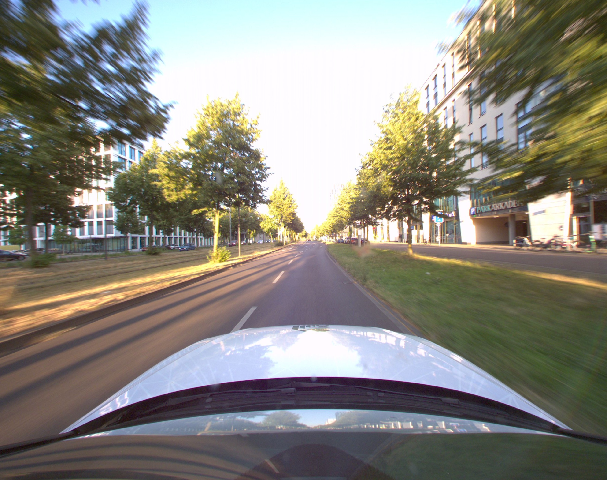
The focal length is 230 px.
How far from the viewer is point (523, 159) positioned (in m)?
5.45

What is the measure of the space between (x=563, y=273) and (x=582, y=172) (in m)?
5.85

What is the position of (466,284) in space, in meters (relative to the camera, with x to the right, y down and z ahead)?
(4.41, 1.26, 6.30)

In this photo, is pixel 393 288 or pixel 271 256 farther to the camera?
pixel 271 256

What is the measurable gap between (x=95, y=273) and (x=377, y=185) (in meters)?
14.9

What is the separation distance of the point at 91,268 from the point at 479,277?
18958 millimetres

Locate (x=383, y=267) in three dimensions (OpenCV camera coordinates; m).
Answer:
(3.56, 1.34, 10.66)

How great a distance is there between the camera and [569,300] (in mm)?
4408

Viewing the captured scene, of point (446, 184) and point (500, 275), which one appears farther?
point (446, 184)

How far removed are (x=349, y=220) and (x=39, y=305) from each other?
29.3m

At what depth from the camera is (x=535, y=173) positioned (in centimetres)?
488

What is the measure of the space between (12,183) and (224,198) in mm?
11186

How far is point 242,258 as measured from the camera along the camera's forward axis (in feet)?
53.6

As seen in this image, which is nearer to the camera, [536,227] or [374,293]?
[374,293]

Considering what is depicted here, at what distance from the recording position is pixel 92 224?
1900 inches

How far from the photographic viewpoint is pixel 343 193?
3206 centimetres

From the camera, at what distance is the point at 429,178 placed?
11.4m

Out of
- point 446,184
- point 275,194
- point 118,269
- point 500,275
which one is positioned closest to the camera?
point 500,275

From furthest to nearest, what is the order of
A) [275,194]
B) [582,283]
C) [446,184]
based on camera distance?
[275,194] > [446,184] > [582,283]

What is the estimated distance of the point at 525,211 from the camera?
21.0 m

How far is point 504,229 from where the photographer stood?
27611 millimetres

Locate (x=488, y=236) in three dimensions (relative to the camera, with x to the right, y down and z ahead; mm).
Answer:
(21972, -289, 27666)

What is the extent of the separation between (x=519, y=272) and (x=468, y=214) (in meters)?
24.2
